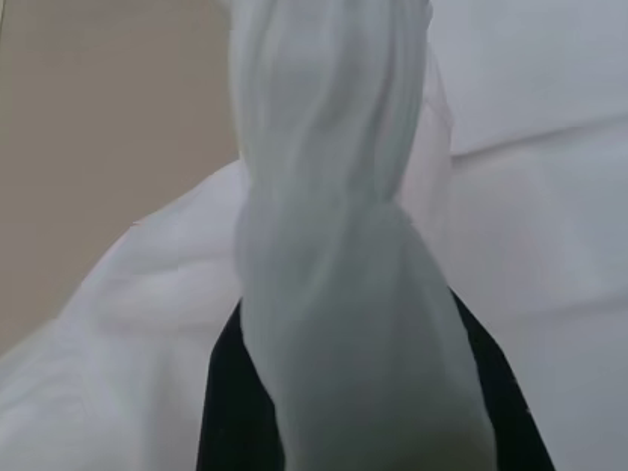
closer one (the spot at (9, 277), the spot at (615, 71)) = spot at (615, 71)
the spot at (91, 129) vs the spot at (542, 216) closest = spot at (542, 216)
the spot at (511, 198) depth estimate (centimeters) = 21.6
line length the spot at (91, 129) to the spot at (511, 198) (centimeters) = 20.5
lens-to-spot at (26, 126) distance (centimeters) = 31.1
